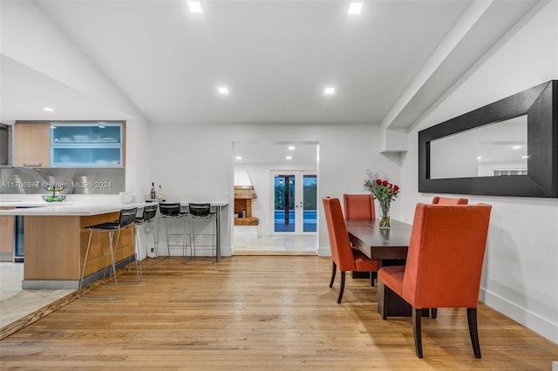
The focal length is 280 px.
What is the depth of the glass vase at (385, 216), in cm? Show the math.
Edge pixels: (385, 200), (385, 229)
True size ≈ 32.7 cm
Apparent size = 229 - 200 = 29 px
Distance = focal length * true size / apparent size = 280 * 32.7 / 29 = 315.7 cm
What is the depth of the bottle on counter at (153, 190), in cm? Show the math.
Edge pixels: (153, 181), (152, 199)
True size ≈ 32.6 cm
Apparent size = sqrt((153 - 152)^2 + (199 - 181)^2) = 18 px
Distance = focal length * true size / apparent size = 280 * 32.6 / 18 = 507.1 cm
